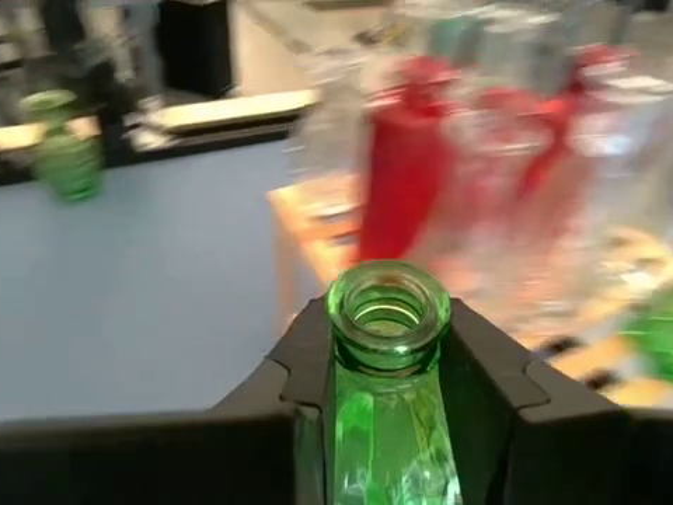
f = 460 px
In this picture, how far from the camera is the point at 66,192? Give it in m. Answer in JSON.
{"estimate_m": 0.609}
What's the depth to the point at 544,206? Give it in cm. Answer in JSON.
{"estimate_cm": 25.6}
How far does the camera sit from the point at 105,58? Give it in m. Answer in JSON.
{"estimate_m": 0.593}
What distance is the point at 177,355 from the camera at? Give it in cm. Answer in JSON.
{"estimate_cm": 44.8}
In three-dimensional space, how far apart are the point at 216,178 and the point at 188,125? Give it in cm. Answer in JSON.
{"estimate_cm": 15.8}
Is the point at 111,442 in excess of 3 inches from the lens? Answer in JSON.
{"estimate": false}
